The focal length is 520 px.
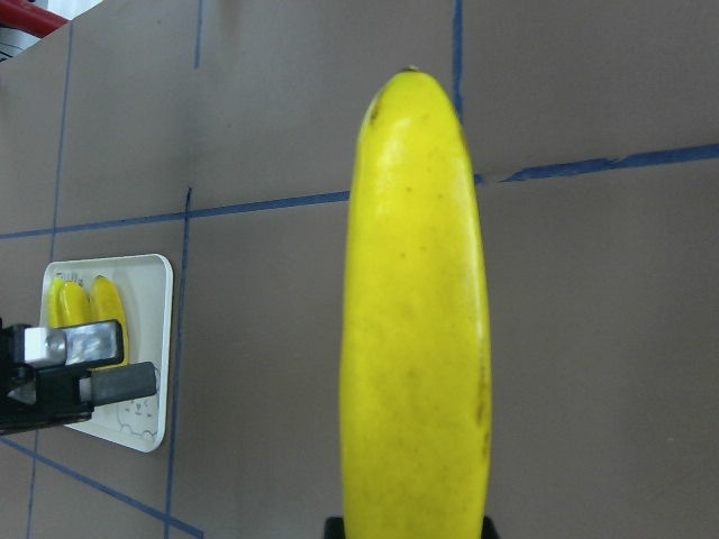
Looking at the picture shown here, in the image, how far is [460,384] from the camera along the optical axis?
108mm

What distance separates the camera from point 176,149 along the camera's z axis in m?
0.736

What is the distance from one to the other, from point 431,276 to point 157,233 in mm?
707

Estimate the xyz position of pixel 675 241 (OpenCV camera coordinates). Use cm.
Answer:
(22.0, -1.8, 36.2)

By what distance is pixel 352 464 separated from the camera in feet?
0.375

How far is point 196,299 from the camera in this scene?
2.228ft

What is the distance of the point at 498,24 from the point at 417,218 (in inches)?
16.28

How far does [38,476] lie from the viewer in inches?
35.27

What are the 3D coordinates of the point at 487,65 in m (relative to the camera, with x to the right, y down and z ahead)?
(0.112, -0.179, 0.461)

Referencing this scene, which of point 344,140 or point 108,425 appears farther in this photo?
point 108,425

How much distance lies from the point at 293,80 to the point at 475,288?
550 millimetres

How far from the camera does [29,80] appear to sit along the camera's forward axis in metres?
1.081

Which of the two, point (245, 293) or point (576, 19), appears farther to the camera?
point (245, 293)

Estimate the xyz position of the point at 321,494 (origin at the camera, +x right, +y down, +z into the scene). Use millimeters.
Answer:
(-40, 230, 527)

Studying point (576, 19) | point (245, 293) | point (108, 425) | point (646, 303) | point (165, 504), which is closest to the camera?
point (646, 303)

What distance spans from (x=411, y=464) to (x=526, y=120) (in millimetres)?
388

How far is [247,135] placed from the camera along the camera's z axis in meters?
0.646

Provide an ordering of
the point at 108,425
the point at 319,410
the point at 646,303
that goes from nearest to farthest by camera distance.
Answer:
1. the point at 646,303
2. the point at 319,410
3. the point at 108,425

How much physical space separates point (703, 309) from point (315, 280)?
1.150ft

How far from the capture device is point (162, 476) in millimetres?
687

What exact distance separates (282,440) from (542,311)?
0.315m

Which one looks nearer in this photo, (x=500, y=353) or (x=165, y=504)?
(x=500, y=353)

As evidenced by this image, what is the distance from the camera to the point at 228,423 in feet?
2.034
